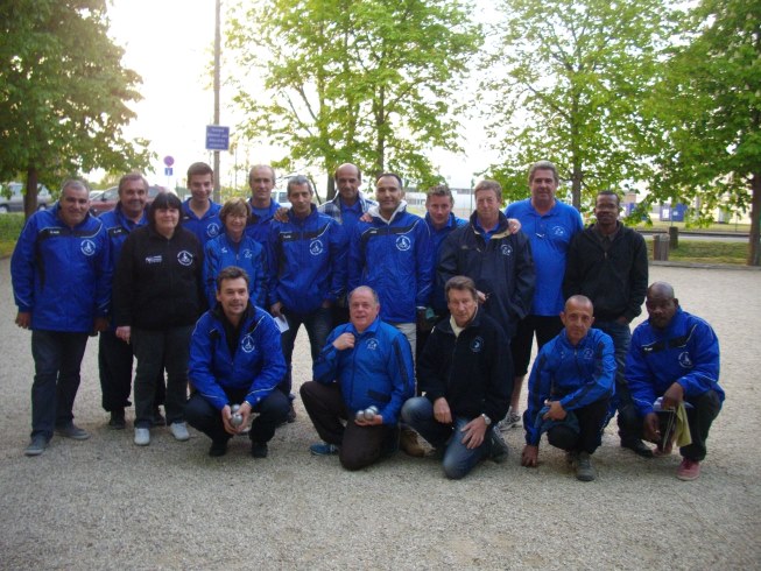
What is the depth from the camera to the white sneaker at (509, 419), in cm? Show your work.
Opposite edges: (509, 408), (509, 429)
Real size parallel to the image plane ≈ 15.1 cm
Size in the image = 429 − 408 = 21 px
Focal length ≈ 810 px
Distance from the camera = focal length × real size ÷ size in the image = 810 × 15.1 ÷ 21 = 582.4 cm
